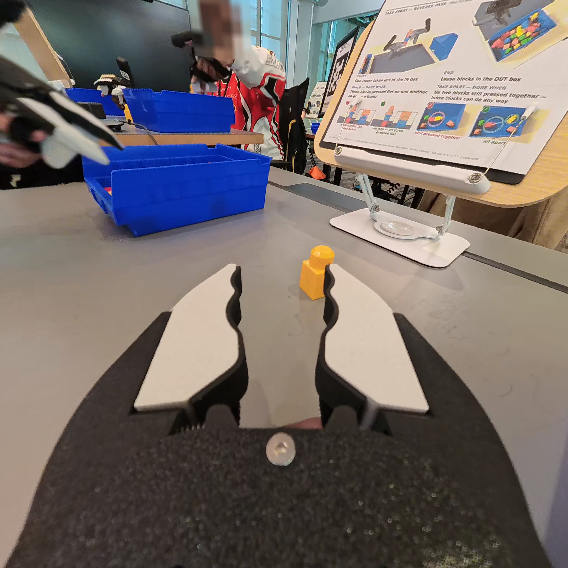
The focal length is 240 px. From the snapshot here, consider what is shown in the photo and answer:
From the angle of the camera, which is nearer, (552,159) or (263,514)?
(263,514)

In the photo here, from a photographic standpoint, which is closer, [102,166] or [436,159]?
[436,159]

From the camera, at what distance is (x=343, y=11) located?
455.8 cm

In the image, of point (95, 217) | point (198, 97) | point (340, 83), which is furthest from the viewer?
point (198, 97)

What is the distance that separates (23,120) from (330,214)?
48.2 centimetres

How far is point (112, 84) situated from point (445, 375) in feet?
5.578

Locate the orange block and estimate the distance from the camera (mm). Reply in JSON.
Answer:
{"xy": [314, 276], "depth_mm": 268}

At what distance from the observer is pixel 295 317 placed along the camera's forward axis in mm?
259

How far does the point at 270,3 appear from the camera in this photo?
460.4 cm

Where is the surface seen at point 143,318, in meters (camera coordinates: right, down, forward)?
(-0.145, 0.035, 0.245)

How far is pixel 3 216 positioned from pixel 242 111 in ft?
3.336

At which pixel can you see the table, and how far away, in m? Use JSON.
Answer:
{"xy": [92, 276], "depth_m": 0.295}

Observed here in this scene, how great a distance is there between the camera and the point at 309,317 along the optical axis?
261mm

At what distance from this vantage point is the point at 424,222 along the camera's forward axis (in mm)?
524

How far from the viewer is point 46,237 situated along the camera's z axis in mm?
364

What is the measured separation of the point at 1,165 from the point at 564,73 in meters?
1.998

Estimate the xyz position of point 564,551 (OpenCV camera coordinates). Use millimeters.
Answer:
(150, 143, 128)

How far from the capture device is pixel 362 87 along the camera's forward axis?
1.244ft

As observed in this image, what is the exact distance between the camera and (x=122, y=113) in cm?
126.7
